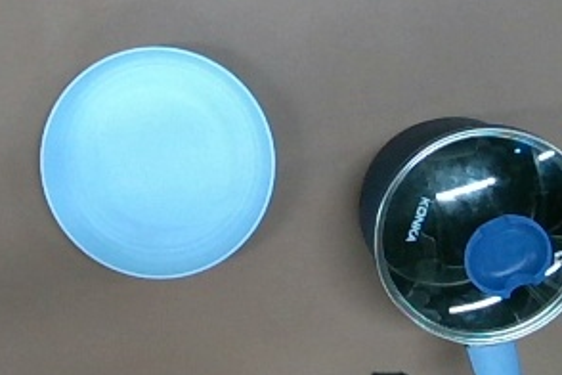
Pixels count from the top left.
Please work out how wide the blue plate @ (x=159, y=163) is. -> It measures about 7.9 inches.
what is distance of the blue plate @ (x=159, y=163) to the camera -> The camera is 25.5 inches from the blue plate @ (x=159, y=163).
